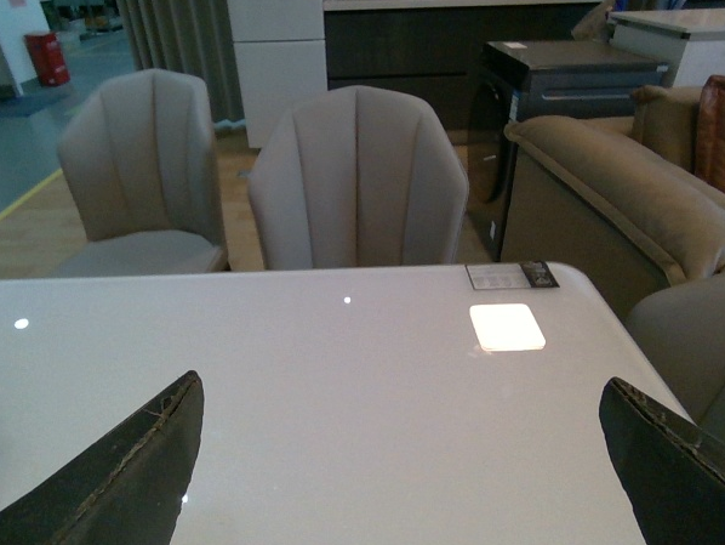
| point <698, 397> z-depth | 62.9cm. |
| estimated 3D distance, point <348, 159> to point <698, 397> | 74.1cm. |
| farther target (point <624, 450>, point <532, 517>) | Point <532, 517>. |
| front-most of point <218, 460>, point <76, 509> | Point <76, 509>. |
| 3D dist point <76, 509> to point <218, 460> | 48.7cm. |
| true distance point <669, 514> to point <532, 517> | 43.0cm. |
| viewer distance to point <348, 159> | 103.0cm. |
| depth of point <669, 514> | 8.0cm. |
